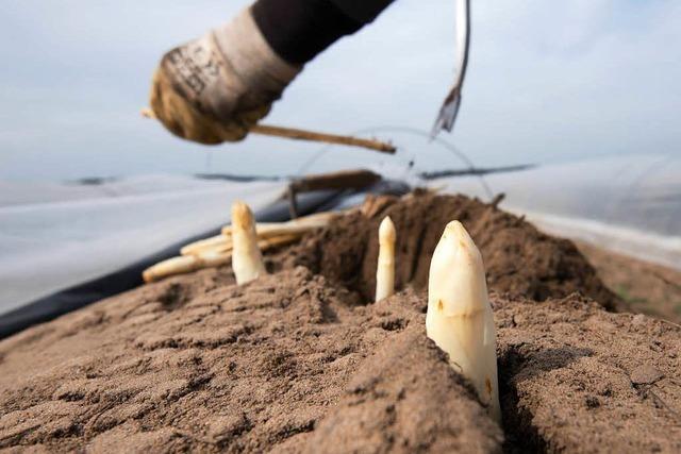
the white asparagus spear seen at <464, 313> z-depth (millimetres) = 228
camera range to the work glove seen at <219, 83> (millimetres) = 514
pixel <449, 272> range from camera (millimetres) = 229
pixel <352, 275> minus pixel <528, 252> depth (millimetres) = 76
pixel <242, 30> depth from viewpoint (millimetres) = 472
